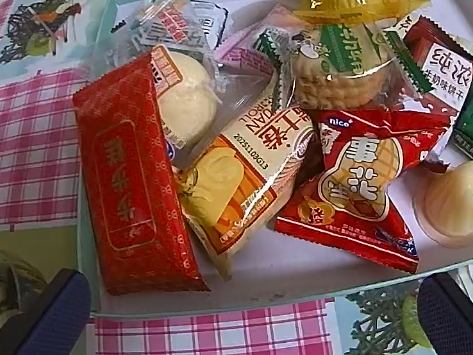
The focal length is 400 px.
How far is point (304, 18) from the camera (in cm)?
22.1
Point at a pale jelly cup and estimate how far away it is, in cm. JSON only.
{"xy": [459, 199], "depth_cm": 17.7}
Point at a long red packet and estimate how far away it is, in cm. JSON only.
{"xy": [135, 180], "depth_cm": 17.9}
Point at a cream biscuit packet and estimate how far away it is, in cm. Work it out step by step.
Pixel: (244, 187)
Endpoints: (195, 233), (298, 106)
Size in pixels = sqrt((298 - 195)^2 + (233 - 106)^2) = 164 px
True size: about 7.9 cm
Distance from the camera = focal length * true size / size in pixels = 400 * 7.9 / 164 = 19.3 cm
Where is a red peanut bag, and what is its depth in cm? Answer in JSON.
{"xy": [356, 187], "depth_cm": 16.5}
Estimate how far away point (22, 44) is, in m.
0.298
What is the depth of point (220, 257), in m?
0.181
